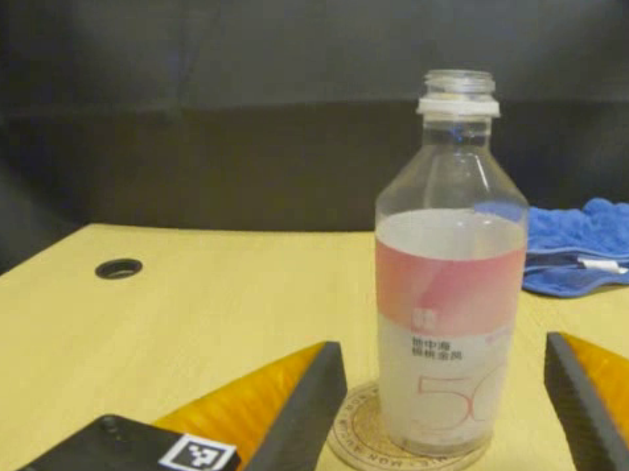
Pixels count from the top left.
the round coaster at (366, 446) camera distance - 0.220 m.
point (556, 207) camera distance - 0.555 m.
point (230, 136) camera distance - 0.548 m.
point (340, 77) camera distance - 0.512 m.
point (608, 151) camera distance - 0.509 m.
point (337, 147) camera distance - 0.549 m.
